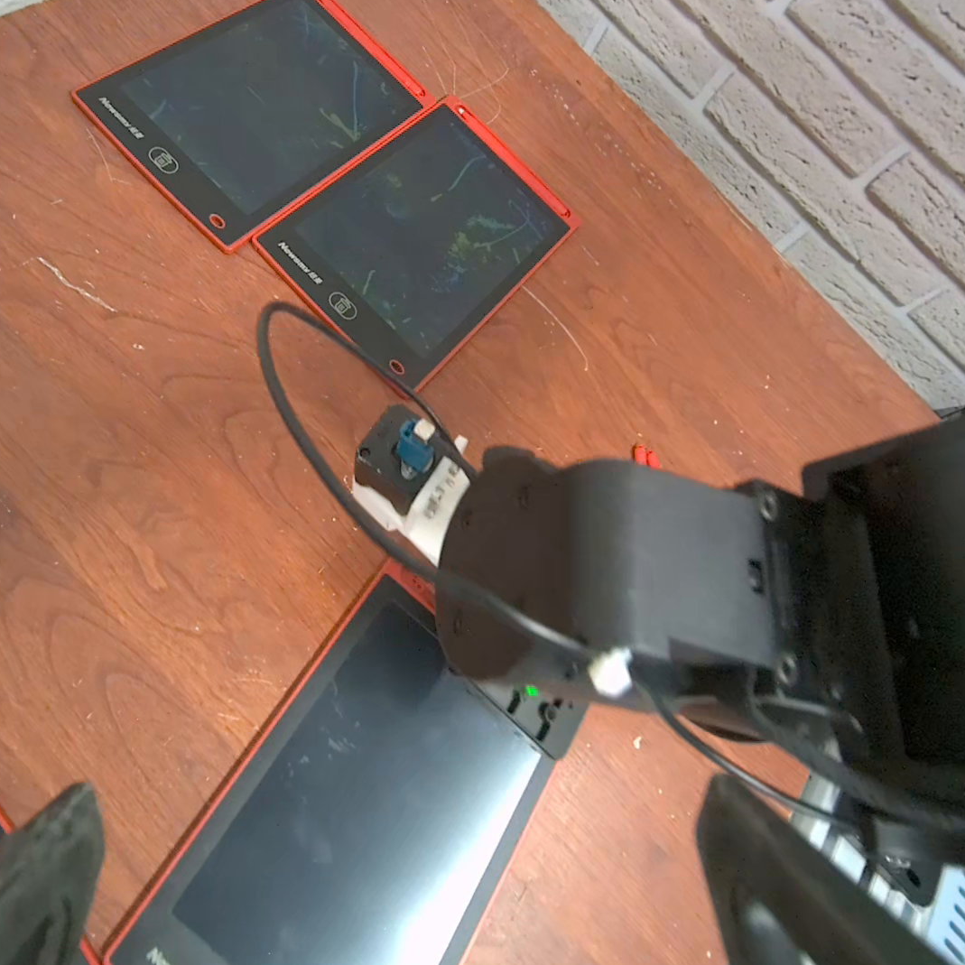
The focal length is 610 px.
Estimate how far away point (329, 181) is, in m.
0.42
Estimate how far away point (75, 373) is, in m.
0.34
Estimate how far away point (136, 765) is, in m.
0.29
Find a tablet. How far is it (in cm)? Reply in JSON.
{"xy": [266, 99], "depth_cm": 43.2}
